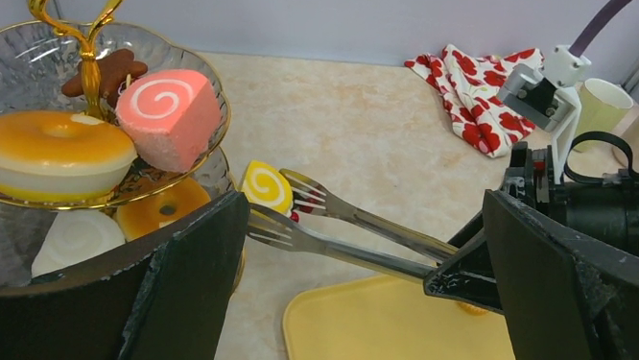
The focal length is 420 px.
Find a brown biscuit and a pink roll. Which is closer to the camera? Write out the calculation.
Brown biscuit: at (118, 65), depth ≈ 26.7 cm
Pink roll: at (169, 112), depth ≈ 23.5 cm
Compare the depths: 23.5 < 26.7
Answer: pink roll
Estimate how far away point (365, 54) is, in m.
0.821
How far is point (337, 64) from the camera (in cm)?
77.7
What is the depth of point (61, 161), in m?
0.194
